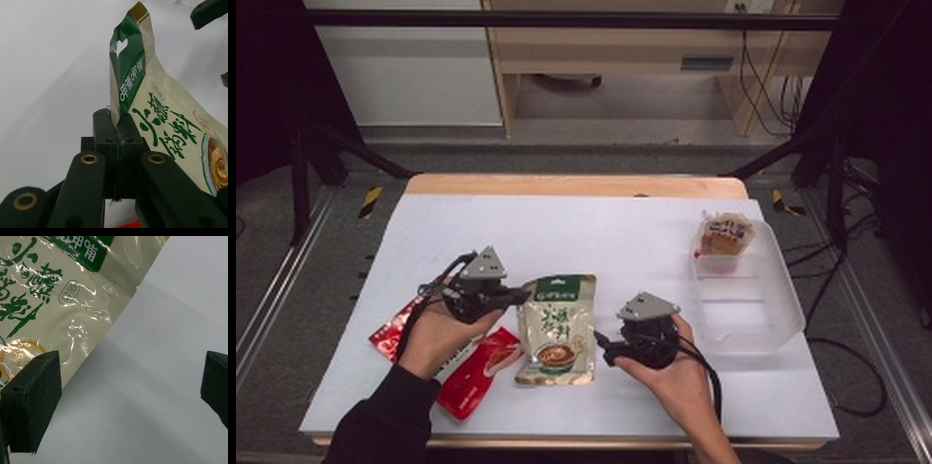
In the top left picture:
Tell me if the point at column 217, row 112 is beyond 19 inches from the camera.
No
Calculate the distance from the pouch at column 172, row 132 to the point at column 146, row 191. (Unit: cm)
8.2 centimeters
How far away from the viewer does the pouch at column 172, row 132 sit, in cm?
14.9 centimeters
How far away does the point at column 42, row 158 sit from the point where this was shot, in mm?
188 millimeters
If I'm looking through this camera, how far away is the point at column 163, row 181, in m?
0.064 meters
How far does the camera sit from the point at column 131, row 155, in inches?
3.3 inches
